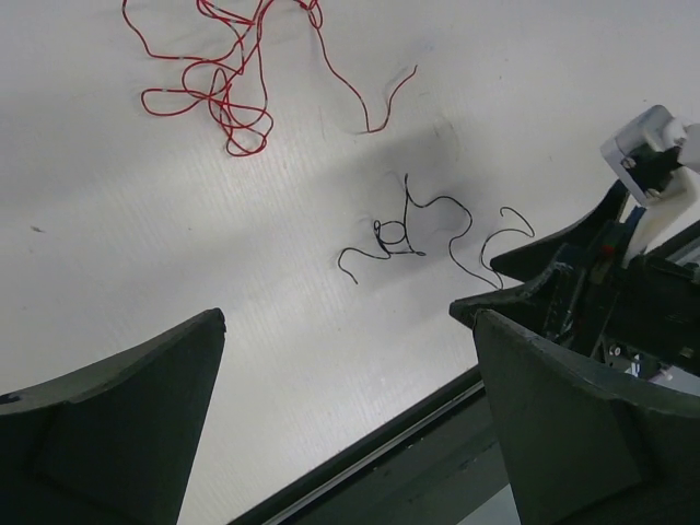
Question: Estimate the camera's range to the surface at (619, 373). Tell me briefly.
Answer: Its depth is about 9.0 centimeters.

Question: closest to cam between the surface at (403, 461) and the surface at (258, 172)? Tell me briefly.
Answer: The surface at (258, 172) is closer.

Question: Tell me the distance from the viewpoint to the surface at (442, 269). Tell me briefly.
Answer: The surface at (442, 269) sits about 39.8 centimeters away.

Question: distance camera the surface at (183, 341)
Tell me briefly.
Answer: Depth: 11.4 centimeters.

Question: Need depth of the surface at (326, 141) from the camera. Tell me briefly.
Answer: I'd say 32.8 centimeters.

